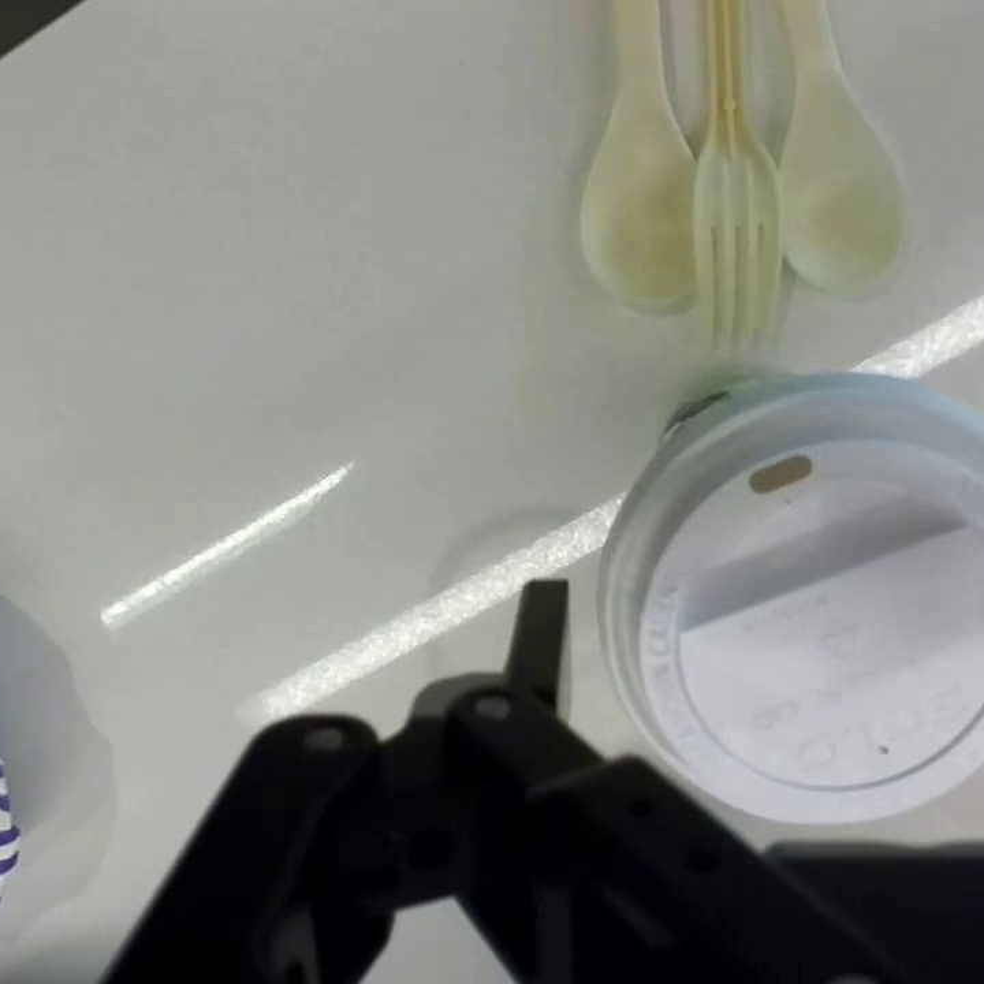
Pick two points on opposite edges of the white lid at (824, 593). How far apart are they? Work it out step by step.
Real size: about 8.4 cm
Opposite edges: (771, 817), (875, 380)
Apparent size = sqrt((875 - 771)^2 + (817 - 380)^2) = 449 px
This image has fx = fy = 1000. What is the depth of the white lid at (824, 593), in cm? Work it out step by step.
Depth = focal length * real size / apparent size = 1000 * 8.4 / 449 = 18.7 cm
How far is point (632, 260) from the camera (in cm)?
27.6
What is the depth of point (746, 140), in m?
0.268
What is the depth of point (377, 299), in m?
0.288
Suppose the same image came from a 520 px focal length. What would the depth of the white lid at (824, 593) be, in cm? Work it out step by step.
Depth = focal length * real size / apparent size = 520 * 8.4 / 449 = 9.7 cm
